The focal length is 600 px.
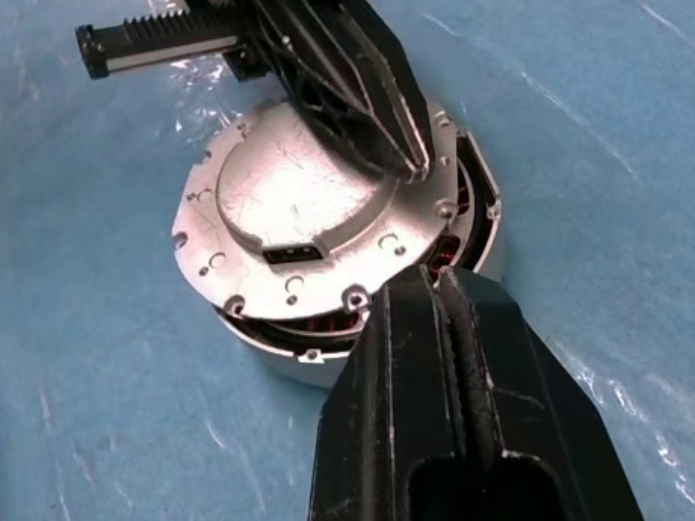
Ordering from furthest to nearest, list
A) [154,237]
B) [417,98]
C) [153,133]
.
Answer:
[153,133] > [154,237] > [417,98]

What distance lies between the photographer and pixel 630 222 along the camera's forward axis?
0.18 m

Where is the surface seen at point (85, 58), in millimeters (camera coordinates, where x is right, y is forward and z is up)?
(-73, 165, 57)

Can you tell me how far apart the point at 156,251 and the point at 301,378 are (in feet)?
0.31

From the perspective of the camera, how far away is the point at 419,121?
14.3cm

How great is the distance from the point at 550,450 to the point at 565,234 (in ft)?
0.45

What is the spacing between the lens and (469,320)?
77mm

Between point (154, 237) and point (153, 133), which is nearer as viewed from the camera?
point (154, 237)

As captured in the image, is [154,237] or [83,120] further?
[83,120]

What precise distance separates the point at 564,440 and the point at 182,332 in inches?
6.67

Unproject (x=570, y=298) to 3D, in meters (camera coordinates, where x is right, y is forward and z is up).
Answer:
(0.066, 0.177, -0.011)

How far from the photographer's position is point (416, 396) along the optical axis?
0.213ft

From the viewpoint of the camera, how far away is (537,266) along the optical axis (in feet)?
0.61

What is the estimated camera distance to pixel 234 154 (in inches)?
7.07

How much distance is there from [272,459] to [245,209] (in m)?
0.07

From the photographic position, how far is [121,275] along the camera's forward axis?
0.23m

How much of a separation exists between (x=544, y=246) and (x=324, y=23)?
0.10m

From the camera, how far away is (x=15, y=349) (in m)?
0.23

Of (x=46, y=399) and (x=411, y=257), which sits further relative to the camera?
(x=46, y=399)

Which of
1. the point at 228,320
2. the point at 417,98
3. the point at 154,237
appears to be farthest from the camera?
the point at 154,237

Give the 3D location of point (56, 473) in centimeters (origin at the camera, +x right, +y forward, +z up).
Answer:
(-9.4, 20.0, -6.9)

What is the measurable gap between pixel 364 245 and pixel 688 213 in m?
0.10

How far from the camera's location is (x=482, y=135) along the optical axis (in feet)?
0.71
